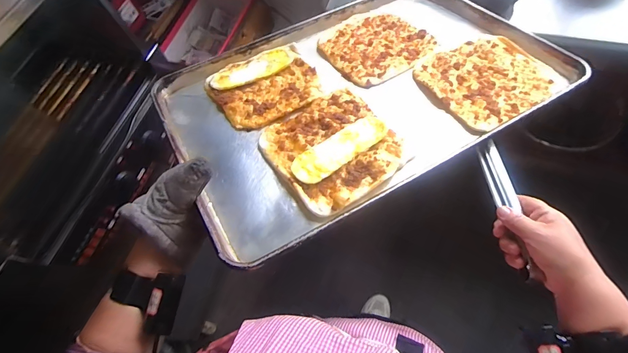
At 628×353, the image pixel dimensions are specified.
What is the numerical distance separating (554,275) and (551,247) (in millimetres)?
30

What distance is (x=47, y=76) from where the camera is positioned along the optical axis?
0.884 m

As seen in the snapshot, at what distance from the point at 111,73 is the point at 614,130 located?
5.090ft

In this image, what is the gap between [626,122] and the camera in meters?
1.128

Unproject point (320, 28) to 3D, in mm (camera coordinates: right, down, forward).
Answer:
(12, -290, 664)

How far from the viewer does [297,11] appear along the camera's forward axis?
103.4 cm

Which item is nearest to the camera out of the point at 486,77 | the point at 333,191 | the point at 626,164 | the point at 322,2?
the point at 333,191

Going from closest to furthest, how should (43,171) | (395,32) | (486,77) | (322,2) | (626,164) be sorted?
(486,77) → (395,32) → (43,171) → (322,2) → (626,164)

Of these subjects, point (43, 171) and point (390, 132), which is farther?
point (43, 171)

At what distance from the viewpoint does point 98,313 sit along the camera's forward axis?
1.359 ft

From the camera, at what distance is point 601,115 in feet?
3.799

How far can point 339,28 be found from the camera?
65.7cm

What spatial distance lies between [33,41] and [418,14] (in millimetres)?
885

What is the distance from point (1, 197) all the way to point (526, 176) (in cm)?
158.4

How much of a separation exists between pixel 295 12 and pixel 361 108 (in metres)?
0.663

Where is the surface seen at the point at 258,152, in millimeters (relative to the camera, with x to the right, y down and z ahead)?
(-82, -36, 497)

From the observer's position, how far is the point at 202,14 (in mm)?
1029

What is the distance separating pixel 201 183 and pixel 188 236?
0.243 feet

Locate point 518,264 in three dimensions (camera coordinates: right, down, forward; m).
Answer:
(0.243, 0.104, 0.402)

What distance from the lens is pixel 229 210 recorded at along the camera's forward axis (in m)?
0.456

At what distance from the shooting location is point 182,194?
1.340ft

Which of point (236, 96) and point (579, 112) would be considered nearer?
point (236, 96)
